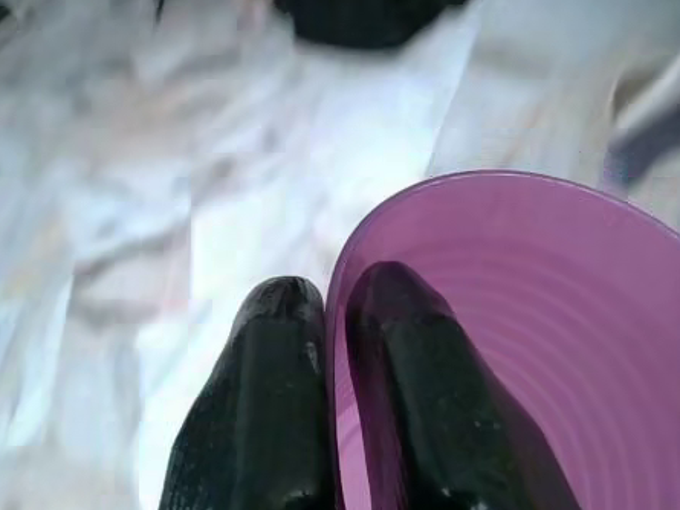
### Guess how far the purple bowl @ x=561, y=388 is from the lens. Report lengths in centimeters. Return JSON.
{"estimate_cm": 13.2}

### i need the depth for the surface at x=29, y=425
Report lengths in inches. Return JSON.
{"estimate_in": 38.2}

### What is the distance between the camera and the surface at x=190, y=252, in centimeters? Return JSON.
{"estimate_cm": 110.2}

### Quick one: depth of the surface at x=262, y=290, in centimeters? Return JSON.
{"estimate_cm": 8.4}

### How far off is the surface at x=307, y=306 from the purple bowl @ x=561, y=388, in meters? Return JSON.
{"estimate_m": 0.075}

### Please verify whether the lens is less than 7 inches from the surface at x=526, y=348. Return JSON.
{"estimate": true}

